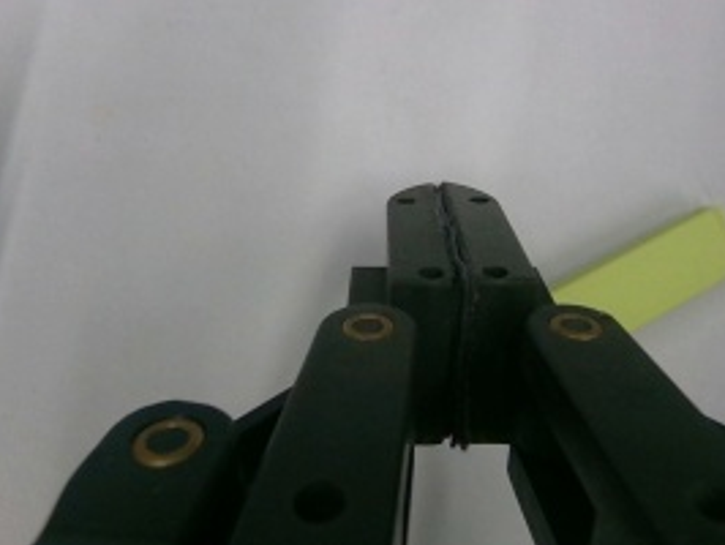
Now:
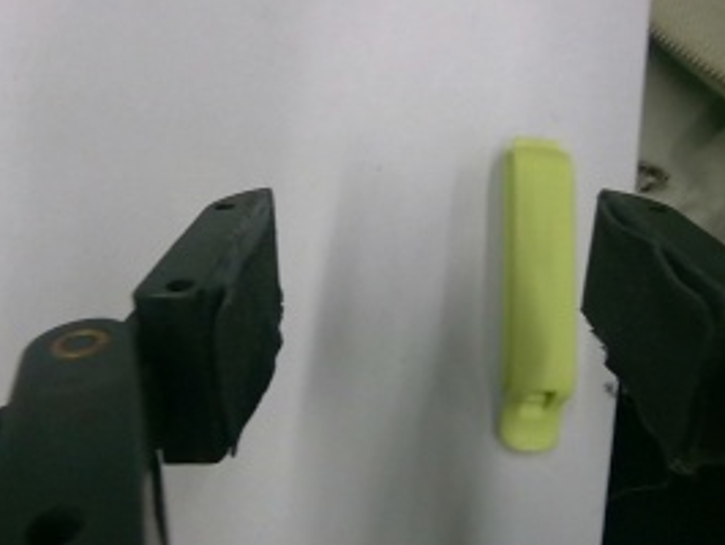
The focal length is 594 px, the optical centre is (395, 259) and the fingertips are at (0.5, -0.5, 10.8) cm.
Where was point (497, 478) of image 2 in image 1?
out of view
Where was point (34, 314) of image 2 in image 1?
[108, 407]
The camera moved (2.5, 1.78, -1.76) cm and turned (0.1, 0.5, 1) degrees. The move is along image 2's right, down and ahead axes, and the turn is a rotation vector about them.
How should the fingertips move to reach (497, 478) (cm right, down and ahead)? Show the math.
Same point in image 1: out of view, so can't triangulate
Estimated depth ≈ 12.8 cm
Right of the camera = (x - centre x) · depth / focal length = (497 - 395) · 12.8 / 594 = 2.2 cm
Down from the camera = (y - centre y) · depth / focal length = (478 - 259) · 12.8 / 594 = 4.7 cm
From the fingertips = (right, down, depth) - fingertips = (2.2, 4.7, 12.8) - (0.5, -0.5, 10.8) = (1.7, 5.2, 2.0) cm
Between the fingers? no
